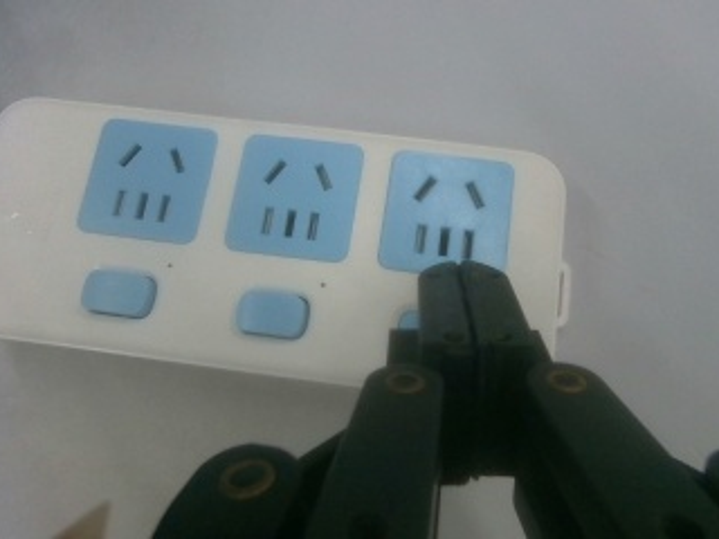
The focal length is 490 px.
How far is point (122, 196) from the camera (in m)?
0.134
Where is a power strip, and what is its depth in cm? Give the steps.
Pixel: (214, 241)
Edge pixels: (246, 368), (274, 125)
Apparent size = √((274 - 246)² + (368 - 125)²) = 245 px
Physical size ≈ 6.8 cm
Depth = focal length × physical size / apparent size = 490 × 6.8 / 245 = 13.6 cm
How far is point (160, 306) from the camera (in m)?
0.129
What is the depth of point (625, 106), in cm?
17.0
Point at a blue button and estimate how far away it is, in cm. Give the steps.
Pixel: (120, 293)
Edge pixels: (85, 288), (154, 298)
Apparent size = √((154 - 85)² + (298 - 288)²) = 70 px
Physical size ≈ 1.9 cm
Depth = focal length × physical size / apparent size = 490 × 1.9 / 70 = 13.3 cm
